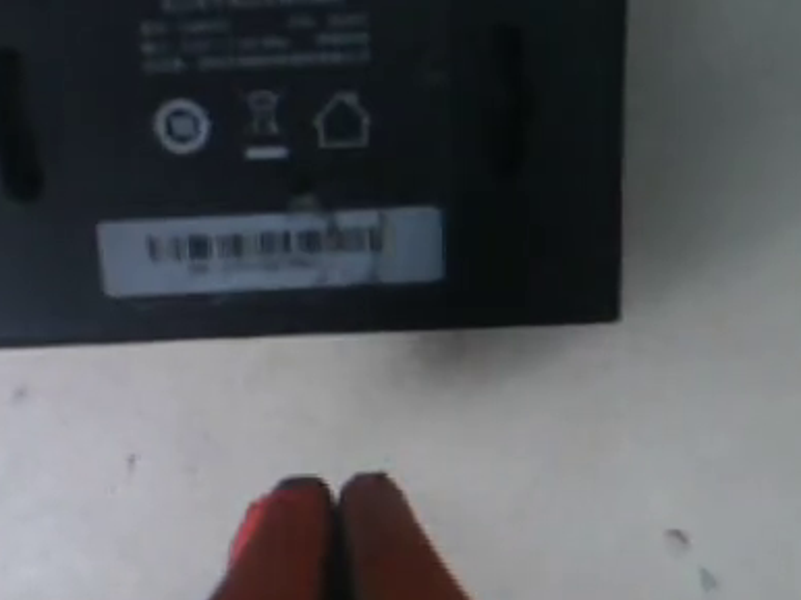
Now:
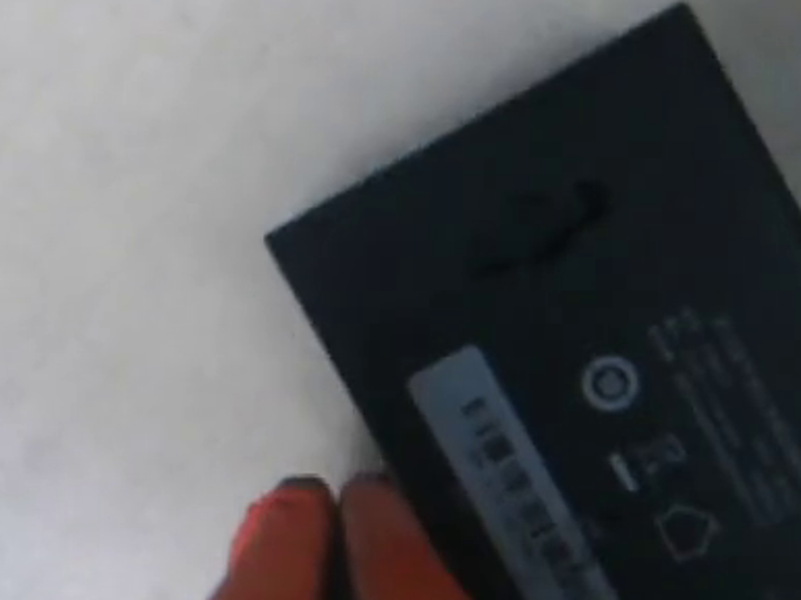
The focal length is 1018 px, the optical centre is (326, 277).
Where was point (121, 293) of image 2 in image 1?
out of view
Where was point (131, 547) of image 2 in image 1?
out of view
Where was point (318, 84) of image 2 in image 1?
out of view
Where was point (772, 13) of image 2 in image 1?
out of view
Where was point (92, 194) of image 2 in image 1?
out of view
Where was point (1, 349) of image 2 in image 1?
out of view
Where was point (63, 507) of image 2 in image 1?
out of view
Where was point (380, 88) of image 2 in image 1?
out of view
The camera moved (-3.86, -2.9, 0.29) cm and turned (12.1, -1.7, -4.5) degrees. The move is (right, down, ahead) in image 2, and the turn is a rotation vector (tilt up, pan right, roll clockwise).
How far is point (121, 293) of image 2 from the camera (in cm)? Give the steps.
In image 1: out of view, so can't triangulate
Estimated depth ≈ 13.7 cm
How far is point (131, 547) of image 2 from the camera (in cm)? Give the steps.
In image 1: out of view, so can't triangulate
Estimated depth ≈ 13.9 cm
